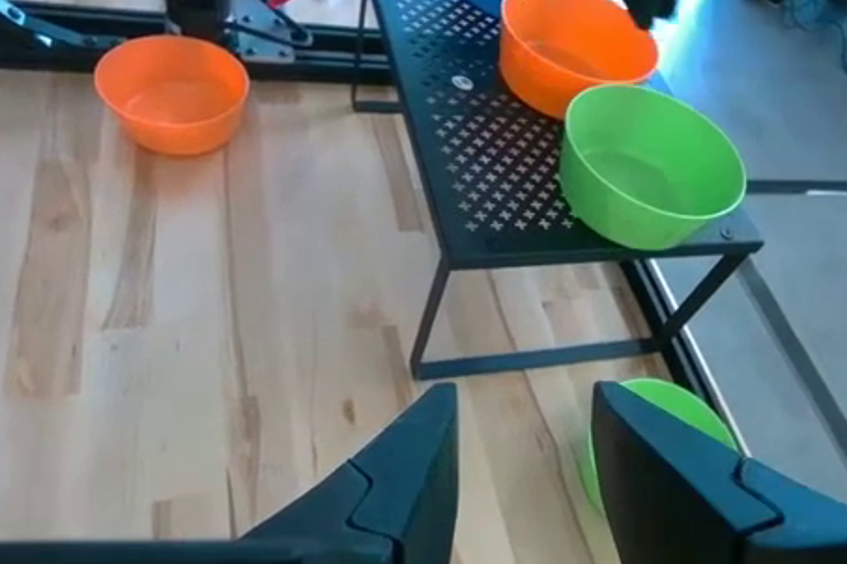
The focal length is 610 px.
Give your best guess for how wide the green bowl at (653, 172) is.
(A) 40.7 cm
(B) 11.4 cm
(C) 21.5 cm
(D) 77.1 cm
B
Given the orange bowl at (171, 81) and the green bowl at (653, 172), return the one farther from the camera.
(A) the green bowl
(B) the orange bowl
B
